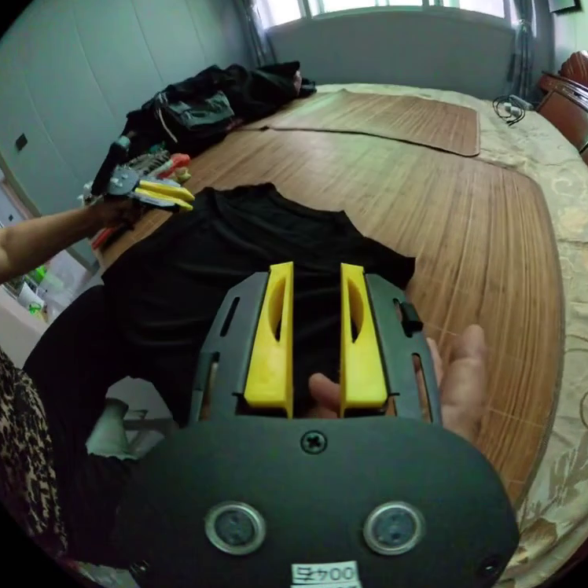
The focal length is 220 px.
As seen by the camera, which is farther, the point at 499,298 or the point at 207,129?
the point at 207,129

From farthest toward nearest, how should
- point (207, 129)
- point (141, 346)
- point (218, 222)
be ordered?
point (207, 129)
point (218, 222)
point (141, 346)

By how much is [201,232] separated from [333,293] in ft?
1.220

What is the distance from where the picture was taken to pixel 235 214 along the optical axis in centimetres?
49.5

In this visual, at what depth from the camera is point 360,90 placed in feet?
3.176

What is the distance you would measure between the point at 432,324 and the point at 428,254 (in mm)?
131

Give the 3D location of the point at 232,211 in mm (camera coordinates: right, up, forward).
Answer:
(-156, 199, 506)

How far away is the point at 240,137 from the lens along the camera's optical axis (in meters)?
0.839

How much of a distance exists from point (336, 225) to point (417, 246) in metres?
0.153

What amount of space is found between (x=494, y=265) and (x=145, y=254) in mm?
771

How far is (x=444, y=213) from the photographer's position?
0.357 meters

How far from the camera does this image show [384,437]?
0.147ft

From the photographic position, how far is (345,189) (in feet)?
1.515

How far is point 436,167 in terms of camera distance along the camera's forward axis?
0.436 meters

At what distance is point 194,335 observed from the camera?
0.343 meters

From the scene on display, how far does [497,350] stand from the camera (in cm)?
21.0

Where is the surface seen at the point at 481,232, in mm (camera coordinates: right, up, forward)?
(359, 113, 309)

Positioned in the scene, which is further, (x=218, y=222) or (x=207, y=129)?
(x=207, y=129)

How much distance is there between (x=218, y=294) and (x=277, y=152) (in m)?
0.556

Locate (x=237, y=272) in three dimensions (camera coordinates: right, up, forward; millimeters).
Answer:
(-102, 38, 388)

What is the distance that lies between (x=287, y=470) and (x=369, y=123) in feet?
3.104

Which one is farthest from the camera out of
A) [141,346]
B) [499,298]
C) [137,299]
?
[137,299]
